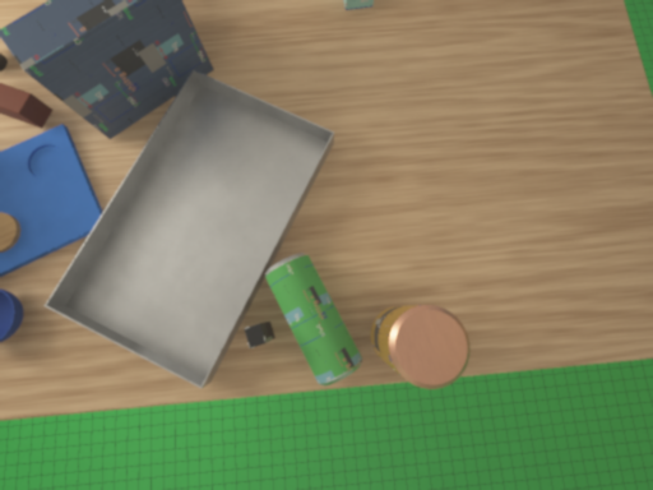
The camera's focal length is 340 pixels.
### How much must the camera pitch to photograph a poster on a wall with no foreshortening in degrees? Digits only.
79

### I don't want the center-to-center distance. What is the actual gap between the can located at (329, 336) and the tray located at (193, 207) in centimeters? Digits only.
0.5

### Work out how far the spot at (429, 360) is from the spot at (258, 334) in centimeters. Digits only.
15.9

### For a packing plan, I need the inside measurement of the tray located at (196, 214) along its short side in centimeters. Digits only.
19.1

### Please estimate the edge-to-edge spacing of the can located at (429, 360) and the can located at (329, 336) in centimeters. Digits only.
1.7

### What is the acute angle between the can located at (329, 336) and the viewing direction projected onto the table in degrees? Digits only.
30

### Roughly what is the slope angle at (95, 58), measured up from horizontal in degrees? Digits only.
90

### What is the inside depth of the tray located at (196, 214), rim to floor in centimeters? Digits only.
2.8

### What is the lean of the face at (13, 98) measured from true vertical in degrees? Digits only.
90

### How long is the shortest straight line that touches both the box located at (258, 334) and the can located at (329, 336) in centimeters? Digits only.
2.0

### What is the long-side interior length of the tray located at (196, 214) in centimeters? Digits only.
31.7

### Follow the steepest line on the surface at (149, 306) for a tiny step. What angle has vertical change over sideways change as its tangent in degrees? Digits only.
0

